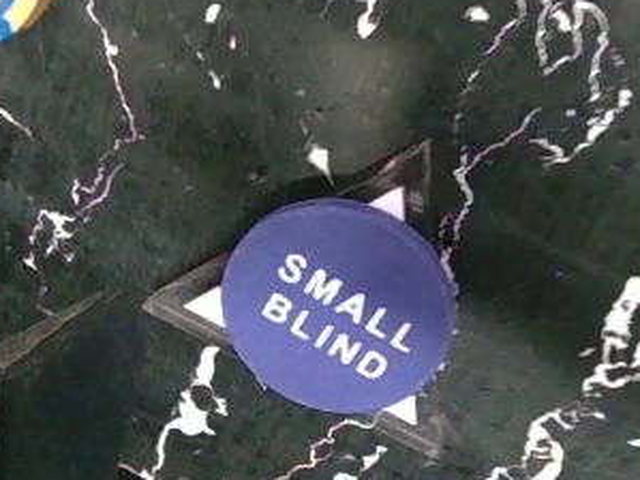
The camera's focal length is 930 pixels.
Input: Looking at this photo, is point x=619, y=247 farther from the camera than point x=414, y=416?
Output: no
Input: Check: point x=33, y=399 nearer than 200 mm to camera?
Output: yes
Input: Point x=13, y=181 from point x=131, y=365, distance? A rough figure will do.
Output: 71 mm
